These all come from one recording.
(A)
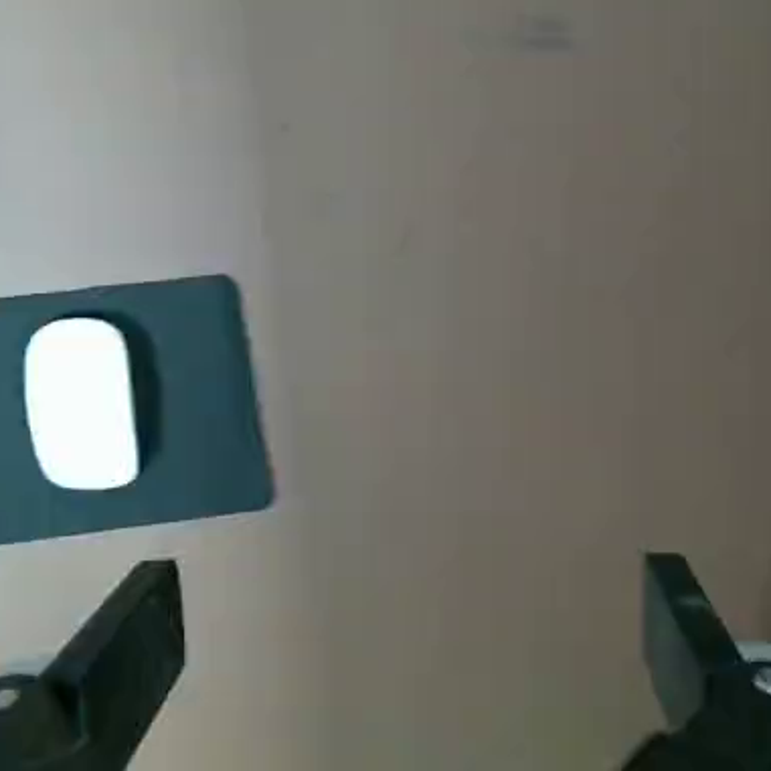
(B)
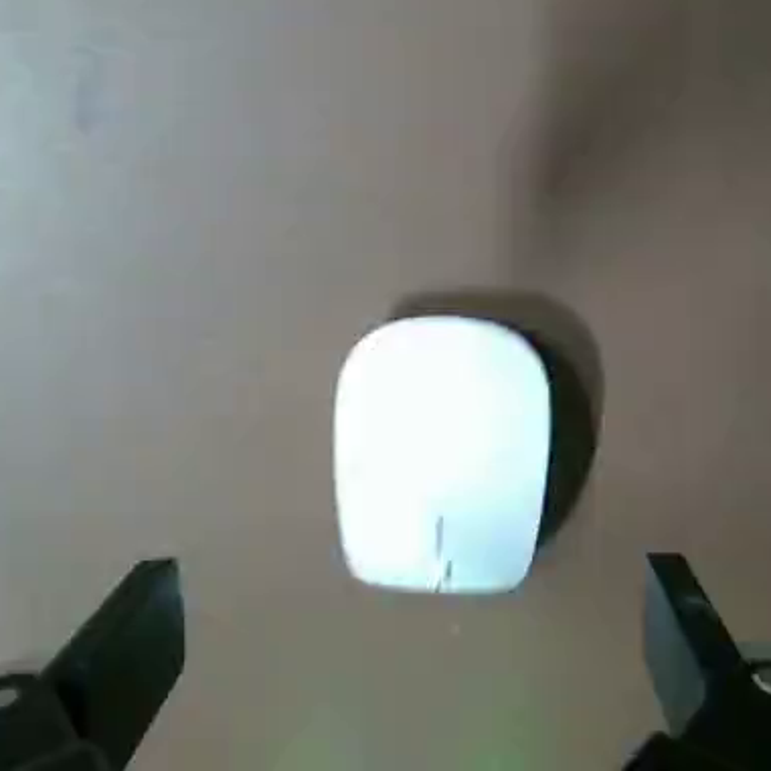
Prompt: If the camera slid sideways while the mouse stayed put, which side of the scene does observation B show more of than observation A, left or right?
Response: left

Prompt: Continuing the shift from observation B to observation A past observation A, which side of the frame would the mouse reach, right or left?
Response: left

